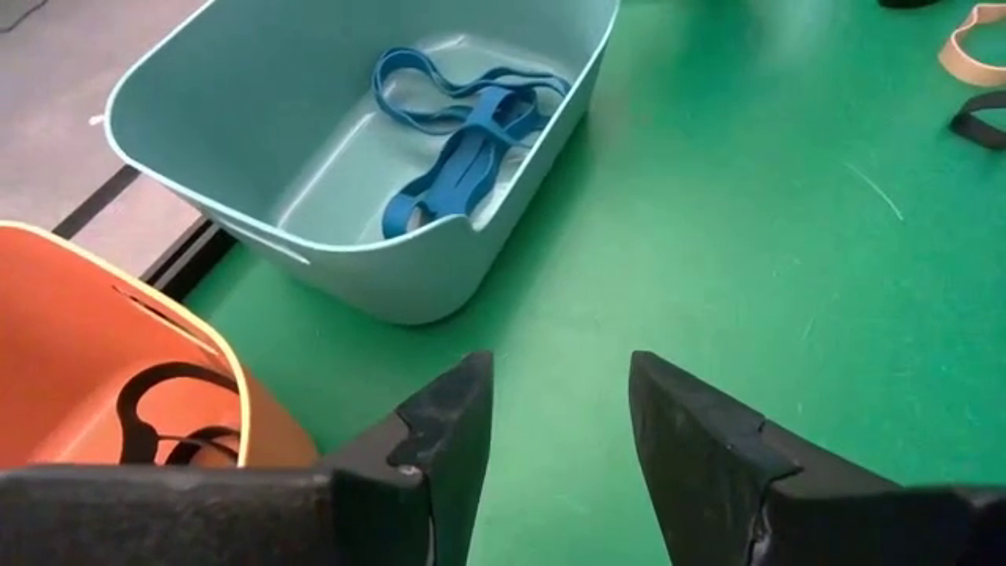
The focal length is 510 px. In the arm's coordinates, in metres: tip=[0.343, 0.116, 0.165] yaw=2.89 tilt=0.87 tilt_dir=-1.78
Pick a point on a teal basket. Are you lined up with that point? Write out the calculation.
Teal basket: at (245, 120)
Going straight down, the gripper lands at: (545, 491)
Gap right in the image ≈ -0.170 m
Gap up in the image ≈ 0.197 m
Image right, in the arm's axes = (cos(yaw), sin(yaw)) = (cos(2.89), sin(2.89)) = (-0.969, 0.249)
Image up, in the arm's axes = (-sin(yaw), cos(yaw)) = (-0.249, -0.969)
Move = gap right × image right + gap up × image up = -0.170 × (-0.969, 0.249) + 0.197 × (-0.249, -0.969) = (0.116, -0.233) m
Goal = tip + move = (0.343, 0.116) + (0.116, -0.233) = (0.459, -0.117) m
Distance to move = √(0.116² + (-0.233)²) = 0.260 m
Lined up (within 0.02 m)? 0.260 ≥ 0.02, so no
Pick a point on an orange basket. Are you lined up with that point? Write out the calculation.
Orange basket: at (102, 340)
Going straight down, the gripper lands at: (545, 491)
Gap right in the image ≈ -0.230 m
Gap up in the image ≈ 0.070 m
Image right, in the arm's axes = (cos(yaw), sin(yaw)) = (cos(2.89), sin(2.89)) = (-0.969, 0.249)
Image up, in the arm's axes = (-sin(yaw), cos(yaw)) = (-0.249, -0.969)
Move = gap right × image right + gap up × image up = -0.230 × (-0.969, 0.249) + 0.070 × (-0.249, -0.969) = (0.205, -0.125) m
Goal = tip + move = (0.343, 0.116) + (0.205, -0.125) = (0.548, -0.009) m
Distance to move = √(0.205² + (-0.125)²) = 0.240 m
Lined up (within 0.02 m)? 0.240 ≥ 0.02, so no
